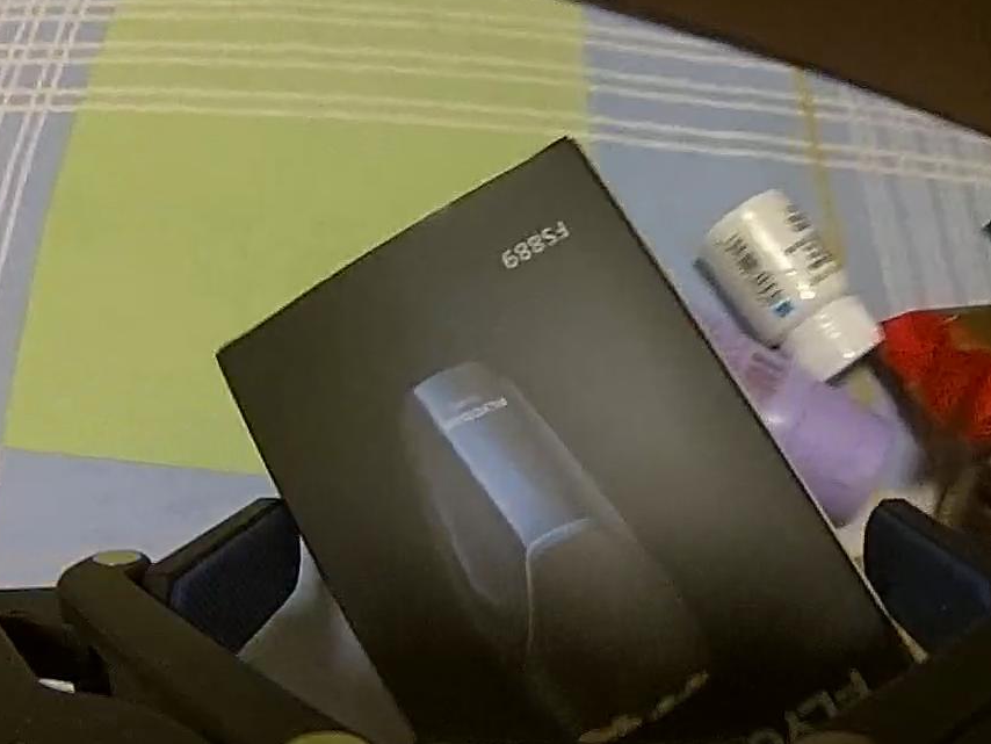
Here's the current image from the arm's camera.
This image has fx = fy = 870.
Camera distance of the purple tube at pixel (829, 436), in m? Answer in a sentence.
The range from the camera to the purple tube at pixel (829, 436) is 0.183 metres.
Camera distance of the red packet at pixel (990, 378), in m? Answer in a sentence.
The range from the camera to the red packet at pixel (990, 378) is 0.180 metres.
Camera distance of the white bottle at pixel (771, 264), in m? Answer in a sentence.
The range from the camera to the white bottle at pixel (771, 264) is 0.205 metres.
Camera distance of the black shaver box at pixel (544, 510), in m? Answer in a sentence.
The range from the camera to the black shaver box at pixel (544, 510) is 0.140 metres.
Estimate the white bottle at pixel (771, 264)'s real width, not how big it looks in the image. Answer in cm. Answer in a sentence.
The estimated width of the white bottle at pixel (771, 264) is 2.7 centimetres.
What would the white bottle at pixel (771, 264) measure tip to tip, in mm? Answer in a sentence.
Measured end to end, the white bottle at pixel (771, 264) is approximately 47 millimetres.
